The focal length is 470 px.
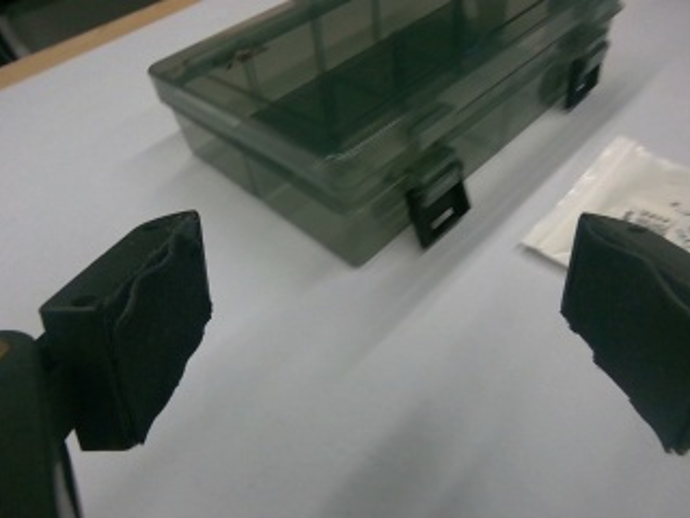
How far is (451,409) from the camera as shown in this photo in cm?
14.2

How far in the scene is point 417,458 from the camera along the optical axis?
5.27 inches

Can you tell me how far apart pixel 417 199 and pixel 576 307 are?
0.09 meters

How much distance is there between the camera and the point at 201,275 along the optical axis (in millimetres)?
96

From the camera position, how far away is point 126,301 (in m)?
0.07

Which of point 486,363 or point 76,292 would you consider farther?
point 486,363

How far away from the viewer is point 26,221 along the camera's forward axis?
0.23 meters

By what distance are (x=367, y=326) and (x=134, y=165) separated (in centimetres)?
16.4

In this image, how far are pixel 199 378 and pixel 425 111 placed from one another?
120 millimetres

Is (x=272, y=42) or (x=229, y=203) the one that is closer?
(x=229, y=203)

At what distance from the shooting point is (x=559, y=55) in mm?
210

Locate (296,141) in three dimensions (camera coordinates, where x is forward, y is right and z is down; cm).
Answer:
(15.7, -1.6, -3.9)

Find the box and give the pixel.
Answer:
[384,98]

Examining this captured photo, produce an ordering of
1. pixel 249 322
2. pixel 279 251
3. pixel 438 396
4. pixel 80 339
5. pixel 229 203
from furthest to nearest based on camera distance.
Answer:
pixel 229 203 → pixel 279 251 → pixel 249 322 → pixel 438 396 → pixel 80 339

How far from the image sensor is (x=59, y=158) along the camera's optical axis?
26.2 cm

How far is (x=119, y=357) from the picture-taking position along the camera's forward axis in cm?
7.0

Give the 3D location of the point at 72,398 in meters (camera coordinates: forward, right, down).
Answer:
(0.070, -0.040, 0.021)

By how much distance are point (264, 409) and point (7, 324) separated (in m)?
0.12
